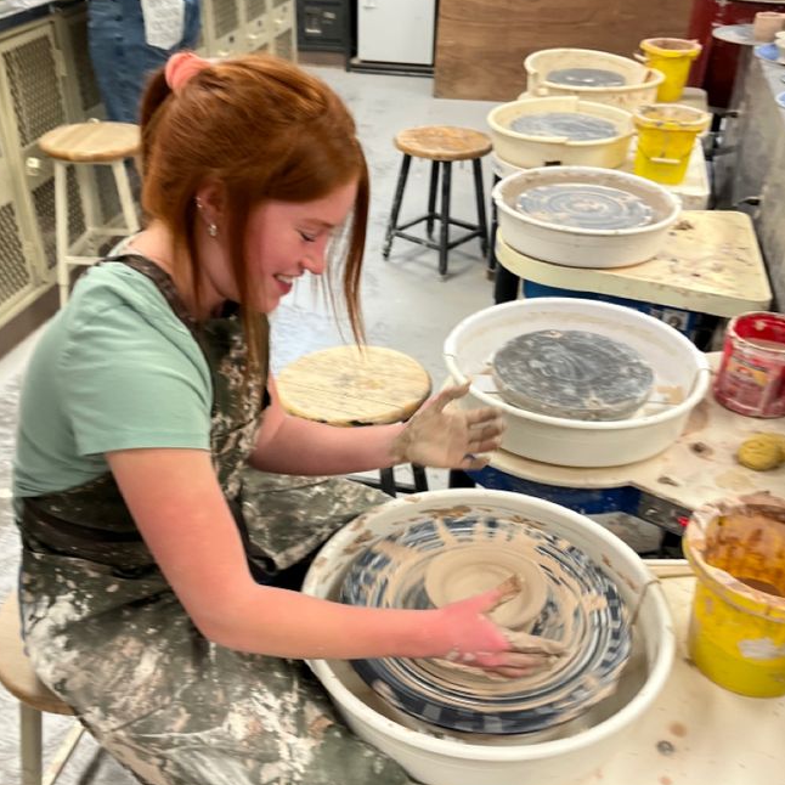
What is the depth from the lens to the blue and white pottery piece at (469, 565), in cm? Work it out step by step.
Edge pixels: (341, 602), (630, 602)
Physical size across the line of sight ≈ 37.0 cm
Size in pixels = 630 - 341 = 289 px
Focal length ≈ 870 px
Distance from the camera = focal length * physical size / size in pixels = 870 * 37.0 / 289 = 111.4 cm
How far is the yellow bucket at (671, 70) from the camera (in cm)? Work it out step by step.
Edge pixels: (670, 38), (670, 103)
Physical size across the line of sight ≈ 21.6 cm
Size in pixels = 103 - 38 = 65 px
Distance from the camera = focal length * physical size / size in pixels = 870 * 21.6 / 65 = 289.1 cm
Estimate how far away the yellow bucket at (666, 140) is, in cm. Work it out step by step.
Edge pixels: (671, 103), (671, 188)
Physical size across the line of sight ≈ 22.2 cm
Size in pixels = 188 - 103 = 85 px
Distance from the camera = focal length * physical size / size in pixels = 870 * 22.2 / 85 = 227.2 cm
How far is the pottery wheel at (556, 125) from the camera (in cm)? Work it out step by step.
Edge pixels: (508, 127), (617, 127)
Physical size across the line of sight ≈ 30.8 cm
Size in pixels = 617 - 508 = 109 px
Distance from the camera = focal length * physical size / size in pixels = 870 * 30.8 / 109 = 245.8 cm
